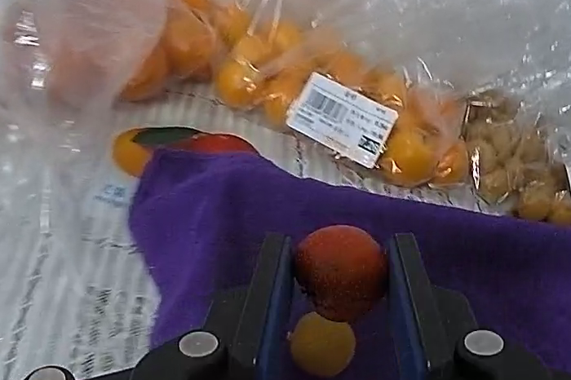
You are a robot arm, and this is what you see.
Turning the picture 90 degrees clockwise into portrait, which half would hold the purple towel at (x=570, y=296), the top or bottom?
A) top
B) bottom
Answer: B)
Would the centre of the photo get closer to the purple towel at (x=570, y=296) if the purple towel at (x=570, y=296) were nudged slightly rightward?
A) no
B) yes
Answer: A)
